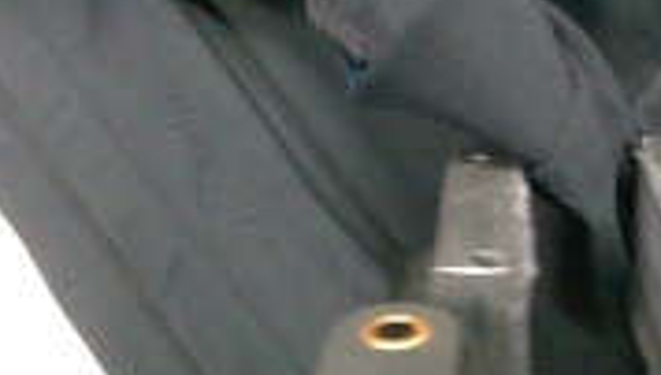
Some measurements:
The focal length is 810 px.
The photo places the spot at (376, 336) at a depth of 6.9 cm.
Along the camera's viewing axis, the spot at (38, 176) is 16.7 cm out.
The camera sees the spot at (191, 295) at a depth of 12.8 cm.
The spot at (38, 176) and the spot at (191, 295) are 5.4 cm apart.
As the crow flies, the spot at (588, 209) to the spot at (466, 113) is 1.9 cm.
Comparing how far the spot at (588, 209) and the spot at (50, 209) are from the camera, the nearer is the spot at (588, 209).
